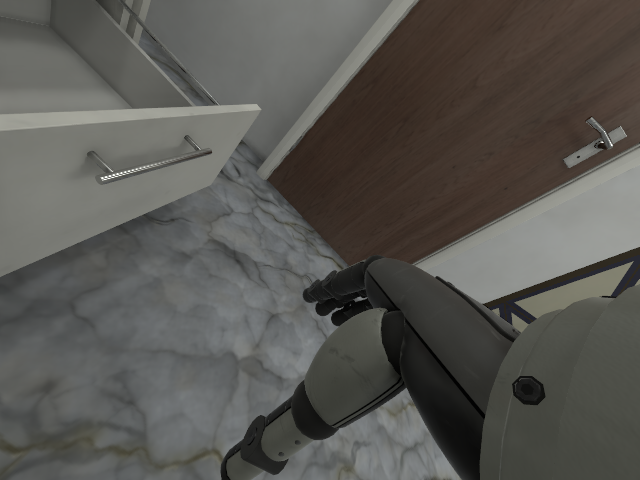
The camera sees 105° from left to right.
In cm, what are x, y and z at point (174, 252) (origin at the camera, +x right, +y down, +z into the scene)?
(-42.6, 3.7, 72.2)

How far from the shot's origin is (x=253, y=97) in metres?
1.16

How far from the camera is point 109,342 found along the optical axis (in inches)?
20.64

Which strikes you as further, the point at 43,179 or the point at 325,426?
the point at 43,179

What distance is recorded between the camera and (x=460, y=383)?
0.163 ft

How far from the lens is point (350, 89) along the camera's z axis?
36.72 inches

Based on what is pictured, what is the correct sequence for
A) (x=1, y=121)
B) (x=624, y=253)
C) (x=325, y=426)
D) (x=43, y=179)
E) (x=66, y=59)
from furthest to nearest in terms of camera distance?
(x=624, y=253) → (x=66, y=59) → (x=43, y=179) → (x=1, y=121) → (x=325, y=426)

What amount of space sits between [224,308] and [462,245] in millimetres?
981

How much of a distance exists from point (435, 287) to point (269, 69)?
128.8 cm

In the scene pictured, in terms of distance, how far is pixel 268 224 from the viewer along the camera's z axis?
1.07 m

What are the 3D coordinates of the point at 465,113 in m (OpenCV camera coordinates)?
(0.508, -0.442, 0.862)

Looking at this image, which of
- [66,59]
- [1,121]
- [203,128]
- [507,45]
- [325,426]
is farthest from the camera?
[507,45]

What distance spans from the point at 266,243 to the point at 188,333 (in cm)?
44.7

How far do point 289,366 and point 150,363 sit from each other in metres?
0.39

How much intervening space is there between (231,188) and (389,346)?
1066 millimetres

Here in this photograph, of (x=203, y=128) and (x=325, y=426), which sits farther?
(x=203, y=128)

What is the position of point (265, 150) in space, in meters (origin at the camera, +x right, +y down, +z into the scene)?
(-0.280, -0.460, 1.269)

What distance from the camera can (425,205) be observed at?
1.05 metres

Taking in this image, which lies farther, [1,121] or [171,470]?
[171,470]

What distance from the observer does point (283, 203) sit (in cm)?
123.1

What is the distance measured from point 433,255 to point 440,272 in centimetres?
21.6

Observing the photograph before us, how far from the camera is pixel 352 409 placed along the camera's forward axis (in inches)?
2.86

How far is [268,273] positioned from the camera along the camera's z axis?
925 mm
